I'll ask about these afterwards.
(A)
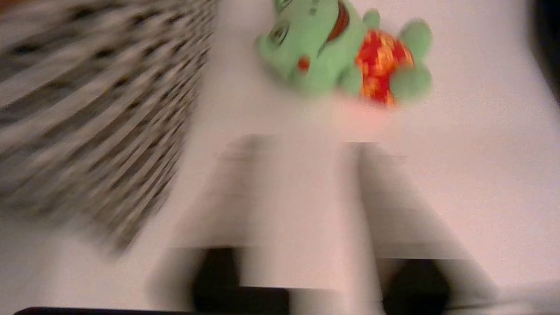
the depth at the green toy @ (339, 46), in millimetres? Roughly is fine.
Approx. 300 mm
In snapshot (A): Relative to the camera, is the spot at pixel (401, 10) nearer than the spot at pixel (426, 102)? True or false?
False
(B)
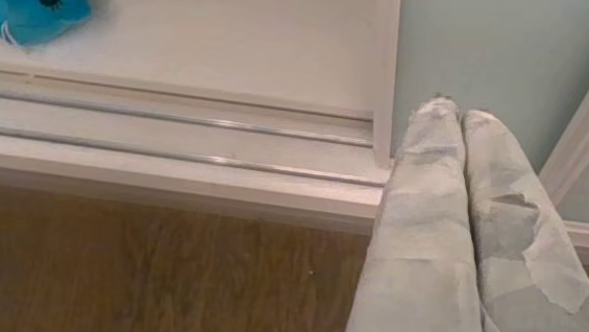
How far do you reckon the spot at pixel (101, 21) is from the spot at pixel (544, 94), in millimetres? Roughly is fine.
Approx. 468 mm
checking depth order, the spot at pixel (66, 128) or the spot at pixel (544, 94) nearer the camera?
The spot at pixel (544, 94)
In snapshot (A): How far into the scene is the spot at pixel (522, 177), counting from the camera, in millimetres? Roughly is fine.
Approx. 343 mm
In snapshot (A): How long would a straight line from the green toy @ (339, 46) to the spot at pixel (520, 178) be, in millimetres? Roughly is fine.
Approx. 253 mm
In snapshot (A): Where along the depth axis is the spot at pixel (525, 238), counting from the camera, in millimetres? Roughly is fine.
Approx. 314 mm
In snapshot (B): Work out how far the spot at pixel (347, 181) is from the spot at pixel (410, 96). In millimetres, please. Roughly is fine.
Approx. 154 mm
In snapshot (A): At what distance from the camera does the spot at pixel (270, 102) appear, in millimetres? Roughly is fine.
Approx. 335 mm
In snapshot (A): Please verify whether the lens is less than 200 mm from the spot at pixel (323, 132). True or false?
False
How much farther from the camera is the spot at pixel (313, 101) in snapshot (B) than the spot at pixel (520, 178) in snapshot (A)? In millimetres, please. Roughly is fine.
337 mm
